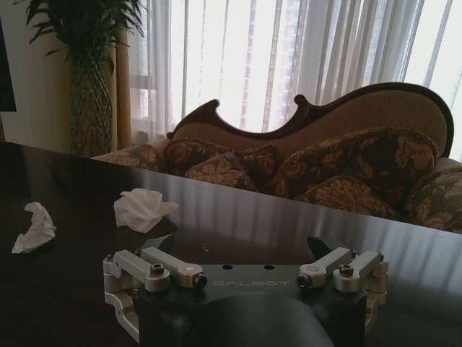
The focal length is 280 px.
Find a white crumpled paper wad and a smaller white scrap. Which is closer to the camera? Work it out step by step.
White crumpled paper wad: pixel (144, 210), depth ≈ 42.4 cm
Smaller white scrap: pixel (32, 228), depth ≈ 36.2 cm
Depths: 36.2 < 42.4
Answer: smaller white scrap
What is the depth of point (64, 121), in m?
2.77
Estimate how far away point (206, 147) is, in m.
1.70
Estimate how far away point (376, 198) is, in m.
1.26
